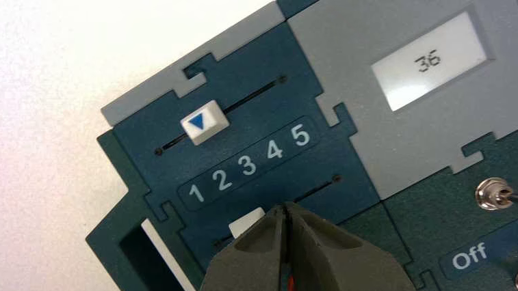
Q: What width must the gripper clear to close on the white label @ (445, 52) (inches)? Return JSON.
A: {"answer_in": 1.0}
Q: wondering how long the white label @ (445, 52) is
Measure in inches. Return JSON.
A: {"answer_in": 1.9}
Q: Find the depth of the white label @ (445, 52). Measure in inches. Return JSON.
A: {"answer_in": 5.4}
